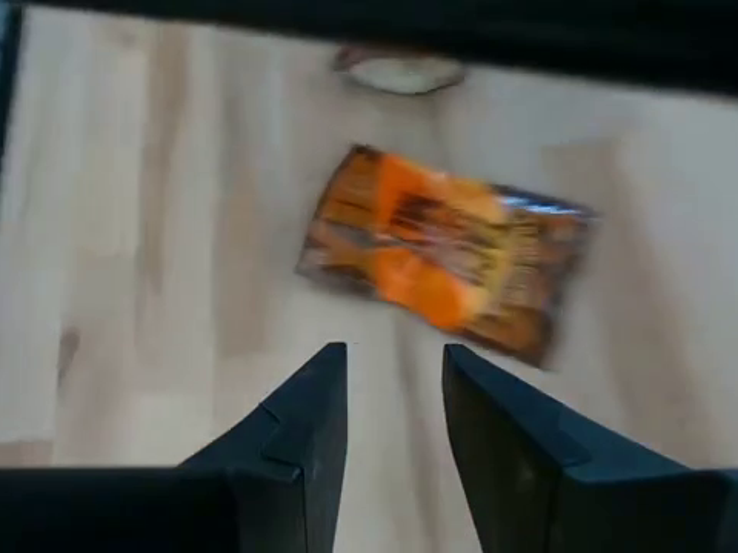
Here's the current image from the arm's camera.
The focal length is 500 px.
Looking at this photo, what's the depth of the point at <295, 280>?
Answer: ~25.2 centimeters
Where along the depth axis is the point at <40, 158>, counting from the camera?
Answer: ~30.7 centimeters
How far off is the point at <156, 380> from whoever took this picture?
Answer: ~24.6 centimeters
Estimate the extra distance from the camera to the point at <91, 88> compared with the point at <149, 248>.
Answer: ~4.9 centimeters
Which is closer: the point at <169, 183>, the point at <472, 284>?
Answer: the point at <472, 284>
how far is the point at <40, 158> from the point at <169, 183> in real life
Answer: ~9.8 centimeters
